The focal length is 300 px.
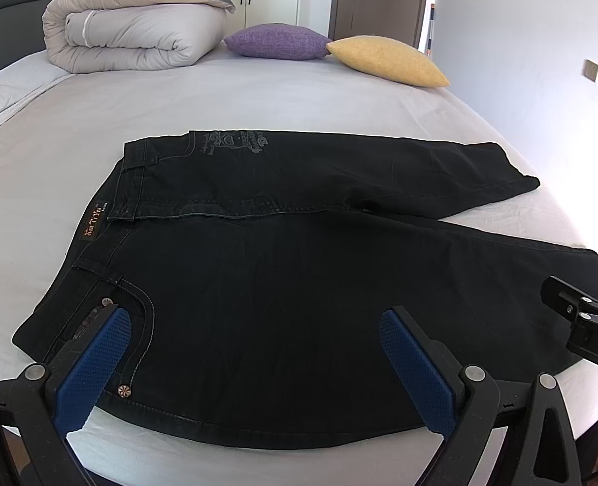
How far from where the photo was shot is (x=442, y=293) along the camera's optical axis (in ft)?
1.054

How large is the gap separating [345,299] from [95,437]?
273 millimetres

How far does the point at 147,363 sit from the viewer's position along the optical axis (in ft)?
0.739

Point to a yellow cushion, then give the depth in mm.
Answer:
[387,58], 932 mm

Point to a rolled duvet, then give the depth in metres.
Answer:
[131, 26], 0.728 metres

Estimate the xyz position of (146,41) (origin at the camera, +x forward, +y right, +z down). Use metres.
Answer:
(0.781, -0.510, -0.708)

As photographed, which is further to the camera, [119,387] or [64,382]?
[119,387]

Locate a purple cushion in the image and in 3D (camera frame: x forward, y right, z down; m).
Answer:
[274, 41], at (0.972, -0.072, -0.769)

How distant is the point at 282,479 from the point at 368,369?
12.2cm

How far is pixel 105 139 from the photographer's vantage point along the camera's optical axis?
496 millimetres

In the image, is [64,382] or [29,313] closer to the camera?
[64,382]

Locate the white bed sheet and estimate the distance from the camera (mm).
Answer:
(116, 110), 595 mm

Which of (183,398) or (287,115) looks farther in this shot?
(287,115)

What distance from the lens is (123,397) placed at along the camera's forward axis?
201 millimetres

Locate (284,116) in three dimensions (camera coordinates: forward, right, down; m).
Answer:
(0.625, -0.026, -0.278)

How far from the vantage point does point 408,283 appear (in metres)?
0.327

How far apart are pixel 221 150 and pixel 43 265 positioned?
12.78 inches

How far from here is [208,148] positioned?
45.9 cm

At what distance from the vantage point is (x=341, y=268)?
327 mm

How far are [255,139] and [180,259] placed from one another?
0.292 metres

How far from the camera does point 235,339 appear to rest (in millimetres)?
254
